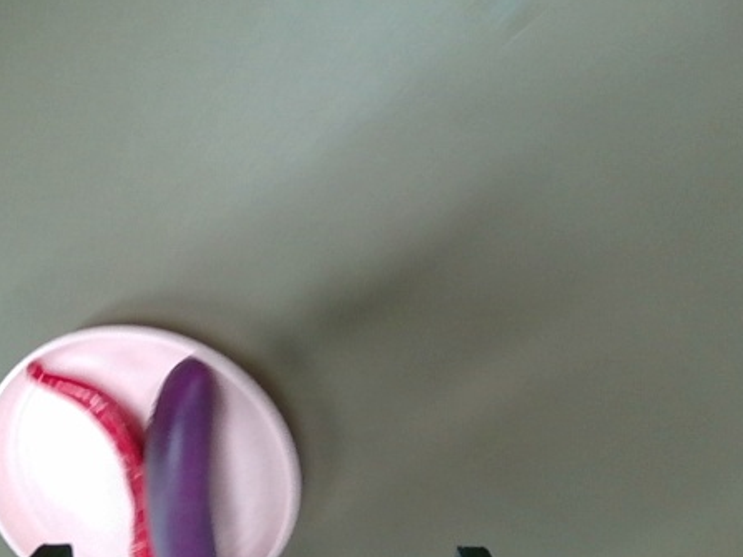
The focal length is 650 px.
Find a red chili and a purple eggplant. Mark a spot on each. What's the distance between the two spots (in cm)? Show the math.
Red chili: pixel (108, 413), depth ≈ 40.0 cm
Purple eggplant: pixel (182, 421), depth ≈ 36.8 cm
Difference in the image plane ≈ 5.2 cm
Depth difference = 40.0 - 36.8 = 3.2 cm
Distance = √(difference in the image plane² + depth difference²) = √(5.2² + 3.2²) = 6.1 cm
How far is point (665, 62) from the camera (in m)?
0.331
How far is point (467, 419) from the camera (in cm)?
39.8
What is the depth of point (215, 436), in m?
0.407
